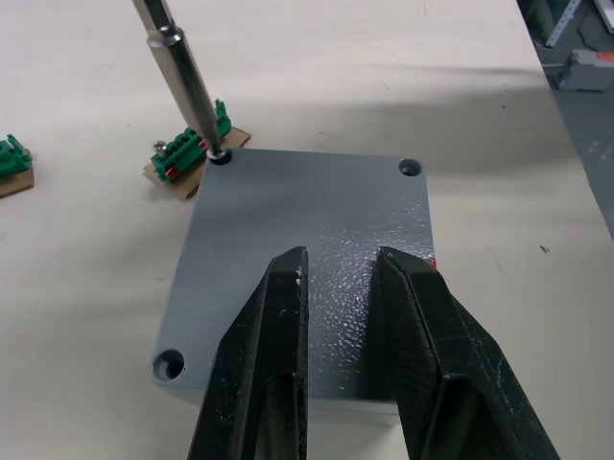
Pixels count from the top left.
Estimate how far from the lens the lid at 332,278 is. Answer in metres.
Approx. 0.10 metres.

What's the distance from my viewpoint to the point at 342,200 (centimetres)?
Approx. 12 centimetres.

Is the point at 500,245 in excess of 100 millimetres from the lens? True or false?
True.

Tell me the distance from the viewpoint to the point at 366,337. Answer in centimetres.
Approx. 9 centimetres.

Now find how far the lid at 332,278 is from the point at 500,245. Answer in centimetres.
Approx. 12 centimetres.

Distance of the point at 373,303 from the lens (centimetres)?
Approx. 9 centimetres.

